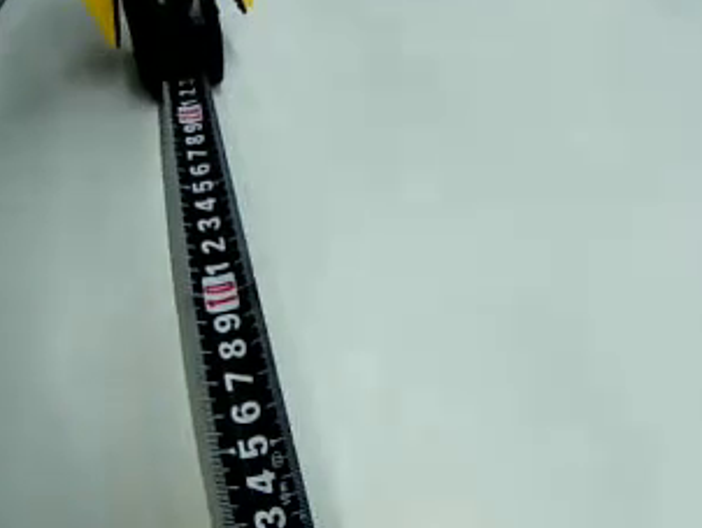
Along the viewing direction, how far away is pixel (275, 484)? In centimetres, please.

11.6 cm

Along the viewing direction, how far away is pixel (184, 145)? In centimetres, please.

19.9 cm

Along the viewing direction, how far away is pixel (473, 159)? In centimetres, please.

21.7 cm

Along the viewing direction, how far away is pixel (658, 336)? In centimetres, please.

17.0 cm

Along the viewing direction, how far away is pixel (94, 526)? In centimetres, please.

11.8 cm

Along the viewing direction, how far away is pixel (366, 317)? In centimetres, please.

16.6 cm

